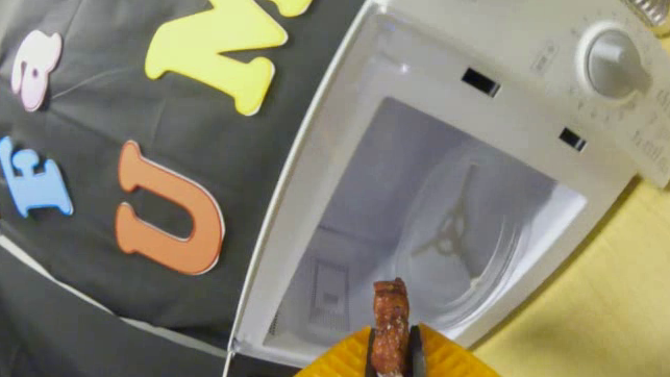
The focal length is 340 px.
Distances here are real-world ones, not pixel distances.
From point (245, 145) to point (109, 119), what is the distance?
0.354 metres

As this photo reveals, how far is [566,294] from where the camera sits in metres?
0.216

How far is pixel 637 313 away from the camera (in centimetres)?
14.1

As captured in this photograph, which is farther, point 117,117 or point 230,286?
point 230,286

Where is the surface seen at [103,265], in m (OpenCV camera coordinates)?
(-0.692, 0.241, 0.780)

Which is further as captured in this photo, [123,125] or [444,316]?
[123,125]

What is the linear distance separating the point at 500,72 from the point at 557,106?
40 millimetres

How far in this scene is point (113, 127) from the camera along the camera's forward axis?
0.618m

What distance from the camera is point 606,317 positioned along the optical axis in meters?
0.166

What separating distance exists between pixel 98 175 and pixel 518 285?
2.837 feet

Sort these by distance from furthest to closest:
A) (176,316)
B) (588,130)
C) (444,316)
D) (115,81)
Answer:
(176,316), (115,81), (444,316), (588,130)

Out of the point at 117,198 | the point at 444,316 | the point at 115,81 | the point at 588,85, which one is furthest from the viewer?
the point at 117,198

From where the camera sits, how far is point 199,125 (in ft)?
1.986

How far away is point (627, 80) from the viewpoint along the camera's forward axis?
112 mm

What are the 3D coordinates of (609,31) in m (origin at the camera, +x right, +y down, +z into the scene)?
(0.121, -0.085, 0.096)

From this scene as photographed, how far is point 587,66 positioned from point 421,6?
8.5 centimetres

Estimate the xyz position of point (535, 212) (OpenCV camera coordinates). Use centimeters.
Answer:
(17.0, 2.3, 24.6)

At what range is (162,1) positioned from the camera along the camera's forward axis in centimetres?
50.9

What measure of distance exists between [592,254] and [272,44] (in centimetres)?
58.5

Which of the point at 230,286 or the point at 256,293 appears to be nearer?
the point at 256,293

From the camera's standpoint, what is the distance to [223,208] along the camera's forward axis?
67.4cm

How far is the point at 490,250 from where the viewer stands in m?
0.284

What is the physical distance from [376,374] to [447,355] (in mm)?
26
